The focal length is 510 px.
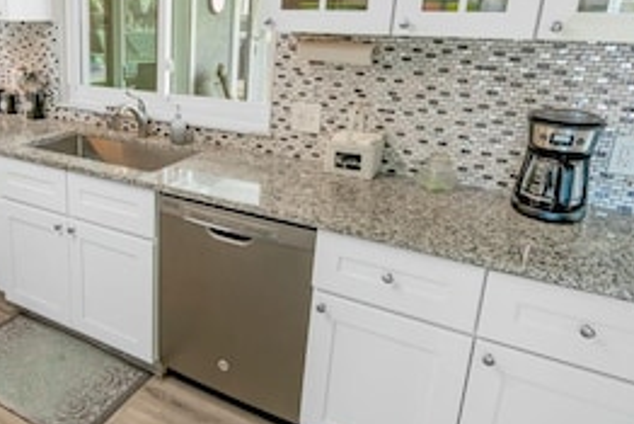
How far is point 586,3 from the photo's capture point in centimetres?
170

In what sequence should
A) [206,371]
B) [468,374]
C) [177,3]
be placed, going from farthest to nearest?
[177,3] → [206,371] → [468,374]

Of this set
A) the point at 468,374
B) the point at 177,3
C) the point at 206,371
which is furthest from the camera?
the point at 177,3

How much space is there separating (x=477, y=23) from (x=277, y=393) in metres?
1.44

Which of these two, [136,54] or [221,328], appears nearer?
[221,328]

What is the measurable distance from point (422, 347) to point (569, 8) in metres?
1.07

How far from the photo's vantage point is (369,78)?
2179mm

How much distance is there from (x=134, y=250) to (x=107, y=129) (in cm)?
90

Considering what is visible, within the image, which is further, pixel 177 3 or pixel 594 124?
pixel 177 3

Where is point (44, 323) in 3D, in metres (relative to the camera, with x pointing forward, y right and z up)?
(2.40, -1.41, -0.58)

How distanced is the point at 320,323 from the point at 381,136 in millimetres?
775

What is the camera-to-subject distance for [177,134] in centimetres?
241

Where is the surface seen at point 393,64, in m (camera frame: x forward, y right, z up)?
(2.14, 0.24, 0.59)

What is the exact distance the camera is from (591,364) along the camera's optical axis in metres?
1.65

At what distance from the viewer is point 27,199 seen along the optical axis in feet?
7.02

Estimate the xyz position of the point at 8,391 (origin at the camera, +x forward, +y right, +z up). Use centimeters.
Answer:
(196, -131, -76)

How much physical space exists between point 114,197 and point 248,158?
64 centimetres

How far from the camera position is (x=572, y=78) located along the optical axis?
2.01 metres

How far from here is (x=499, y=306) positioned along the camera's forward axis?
1.67 meters

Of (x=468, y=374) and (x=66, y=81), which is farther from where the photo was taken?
(x=66, y=81)

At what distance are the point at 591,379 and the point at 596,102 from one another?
2.90 ft

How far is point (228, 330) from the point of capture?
6.57 ft

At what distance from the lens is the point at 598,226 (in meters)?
1.95
